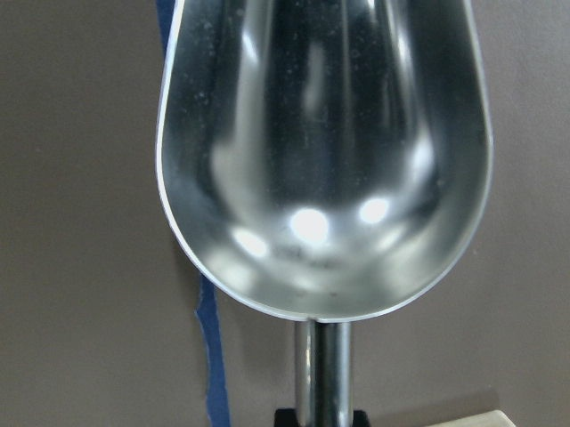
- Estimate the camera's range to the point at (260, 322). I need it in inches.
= 7.2
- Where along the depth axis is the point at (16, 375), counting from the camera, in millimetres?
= 175
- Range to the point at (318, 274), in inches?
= 5.3
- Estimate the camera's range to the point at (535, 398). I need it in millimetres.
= 207
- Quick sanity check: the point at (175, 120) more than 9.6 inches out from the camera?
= No
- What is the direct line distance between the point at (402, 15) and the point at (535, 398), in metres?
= 0.195
